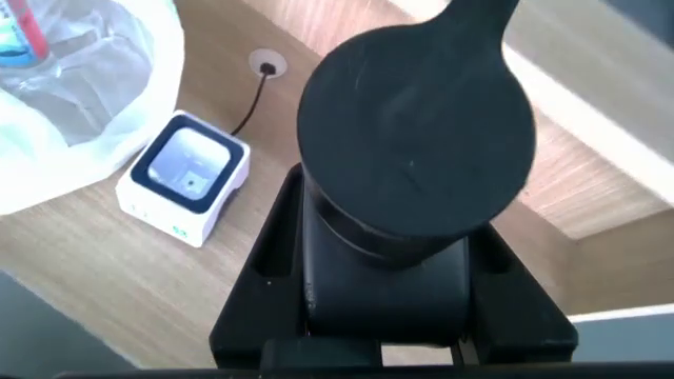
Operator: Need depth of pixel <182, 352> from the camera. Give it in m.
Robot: Around 0.316 m.
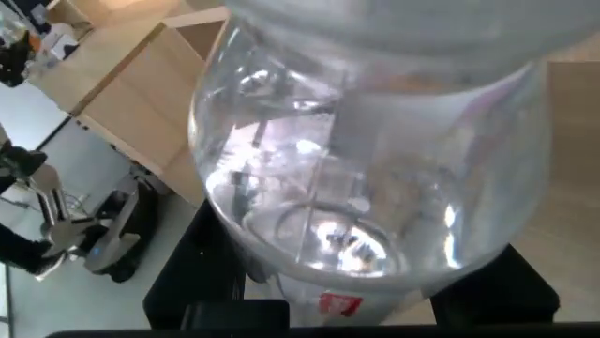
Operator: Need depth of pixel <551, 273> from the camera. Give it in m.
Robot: Around 0.288 m.
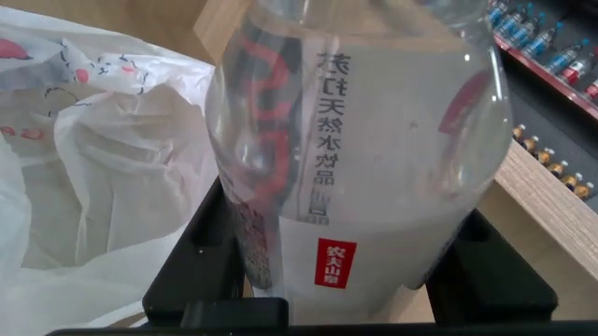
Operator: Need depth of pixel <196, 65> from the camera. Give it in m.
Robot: Around 0.274 m.
